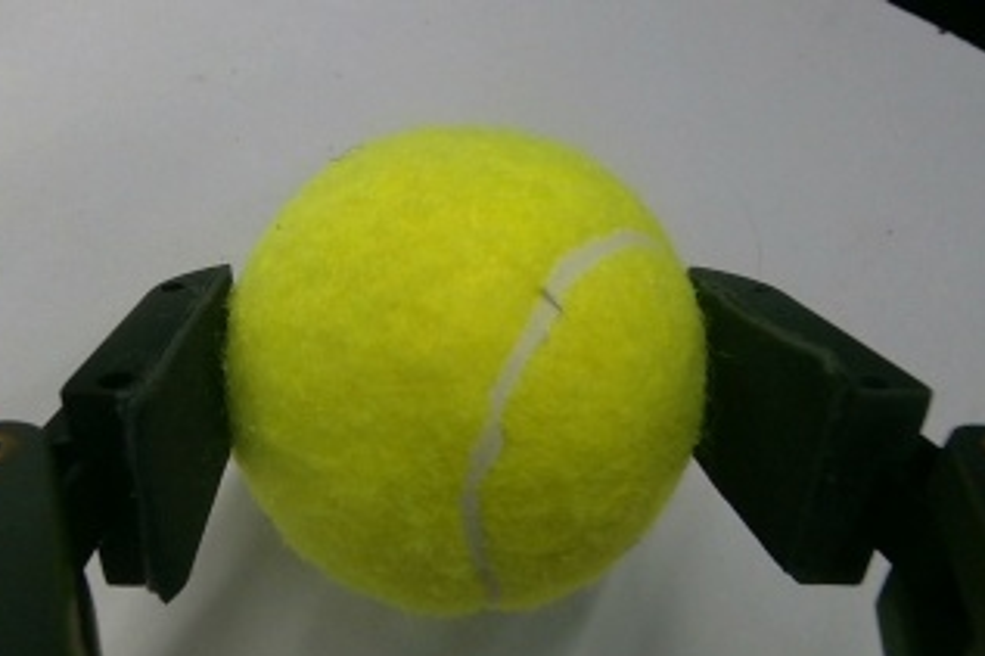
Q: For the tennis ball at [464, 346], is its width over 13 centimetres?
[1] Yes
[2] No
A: [2]
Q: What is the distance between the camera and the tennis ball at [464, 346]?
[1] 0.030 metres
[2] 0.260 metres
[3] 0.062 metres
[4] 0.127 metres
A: [3]
